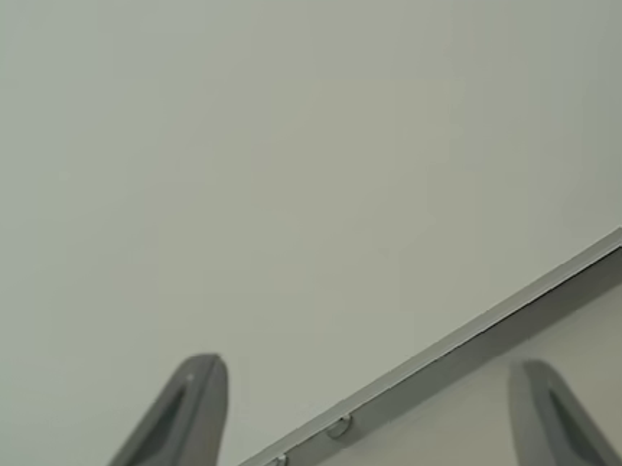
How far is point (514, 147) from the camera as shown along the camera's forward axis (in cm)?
64.0

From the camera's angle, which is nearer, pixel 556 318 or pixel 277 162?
pixel 277 162

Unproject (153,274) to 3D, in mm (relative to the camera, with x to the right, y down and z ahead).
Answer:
(-149, 41, 682)

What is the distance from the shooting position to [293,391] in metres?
0.760

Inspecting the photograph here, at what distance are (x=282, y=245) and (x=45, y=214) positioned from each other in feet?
0.698

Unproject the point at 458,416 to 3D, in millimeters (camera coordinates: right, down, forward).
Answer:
(162, 201, 753)

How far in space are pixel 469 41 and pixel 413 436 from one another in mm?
425

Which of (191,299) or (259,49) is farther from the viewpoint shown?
(191,299)

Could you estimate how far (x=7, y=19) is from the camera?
0.565 m

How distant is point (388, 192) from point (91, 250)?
0.914ft

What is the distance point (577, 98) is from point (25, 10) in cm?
45.4

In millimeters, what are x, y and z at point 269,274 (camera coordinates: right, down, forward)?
(-40, 42, 690)

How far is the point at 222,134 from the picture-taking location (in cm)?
62.1

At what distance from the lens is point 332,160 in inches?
25.11

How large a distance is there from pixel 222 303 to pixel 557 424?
62.6 cm

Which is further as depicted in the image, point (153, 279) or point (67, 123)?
point (153, 279)

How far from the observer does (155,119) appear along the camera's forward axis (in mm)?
611

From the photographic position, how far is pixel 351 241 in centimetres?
67.8

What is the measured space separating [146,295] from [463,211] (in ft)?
1.031

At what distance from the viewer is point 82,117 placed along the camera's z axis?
606 millimetres

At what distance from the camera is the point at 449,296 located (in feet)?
2.341
